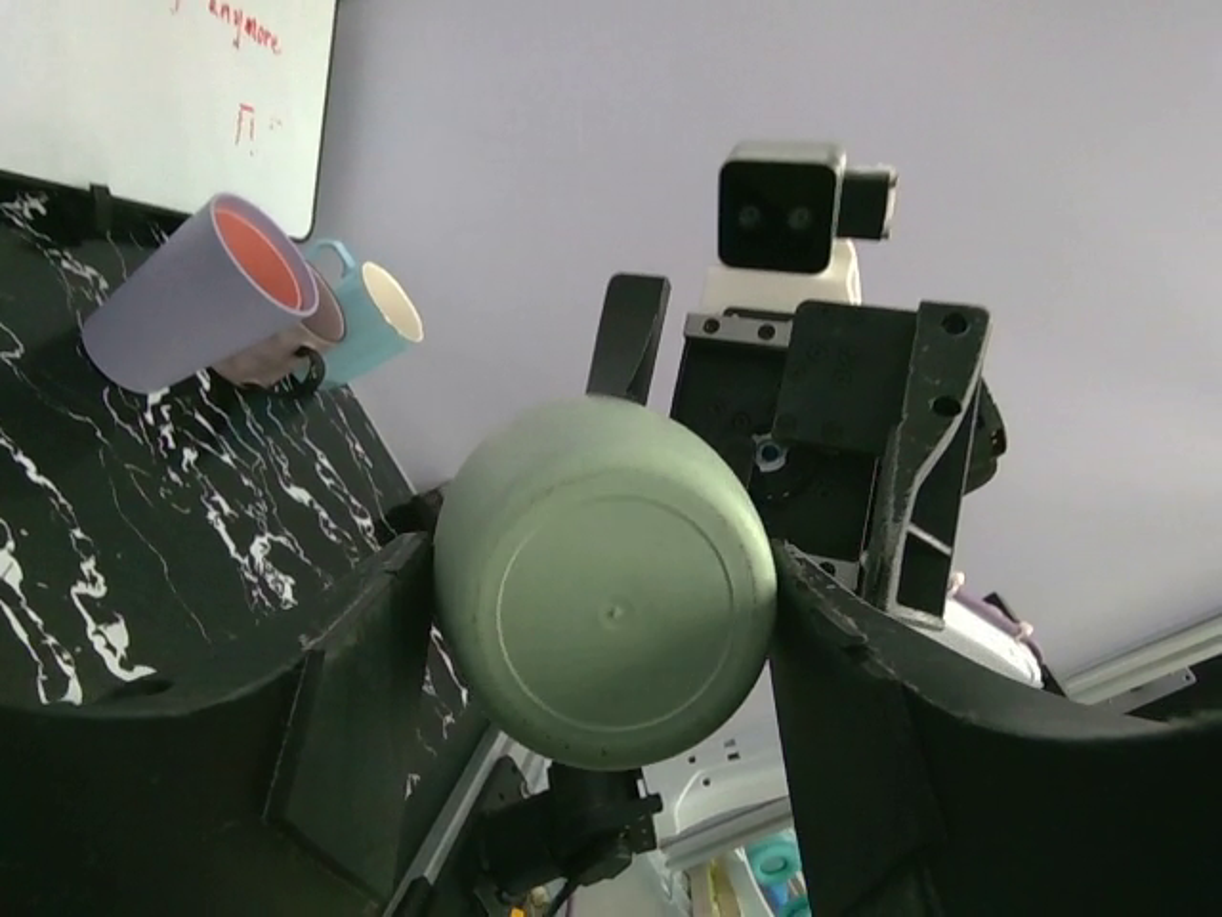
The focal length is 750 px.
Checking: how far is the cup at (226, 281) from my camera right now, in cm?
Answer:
43.4
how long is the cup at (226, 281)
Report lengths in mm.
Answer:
143
